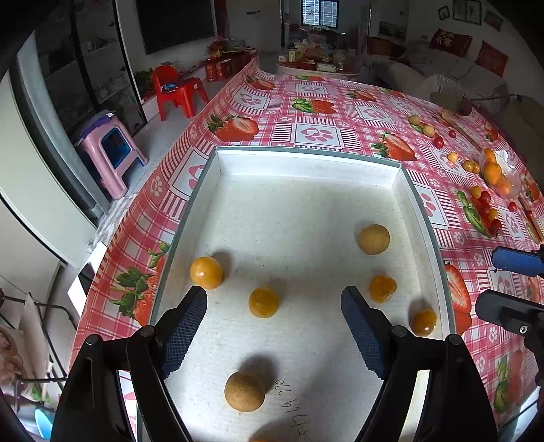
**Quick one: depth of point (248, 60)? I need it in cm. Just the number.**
267.8

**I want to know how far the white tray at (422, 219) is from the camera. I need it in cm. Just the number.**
15.5

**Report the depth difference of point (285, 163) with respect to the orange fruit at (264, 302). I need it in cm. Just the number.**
8.3

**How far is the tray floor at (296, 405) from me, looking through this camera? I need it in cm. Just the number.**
10.4

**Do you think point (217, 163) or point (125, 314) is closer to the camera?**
point (125, 314)

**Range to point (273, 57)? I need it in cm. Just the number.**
295.1

